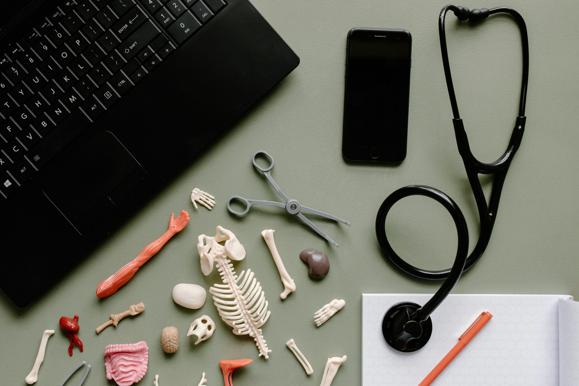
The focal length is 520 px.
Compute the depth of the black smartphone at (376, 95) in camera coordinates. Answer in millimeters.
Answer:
540 millimeters
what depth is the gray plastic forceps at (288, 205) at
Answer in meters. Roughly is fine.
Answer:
0.54 meters
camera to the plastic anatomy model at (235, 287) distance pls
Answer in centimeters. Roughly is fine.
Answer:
53 centimeters
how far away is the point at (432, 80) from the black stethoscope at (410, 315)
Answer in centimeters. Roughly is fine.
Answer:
24 centimeters
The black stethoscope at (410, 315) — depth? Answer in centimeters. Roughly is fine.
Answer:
52 centimeters
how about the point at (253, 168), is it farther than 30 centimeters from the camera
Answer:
yep
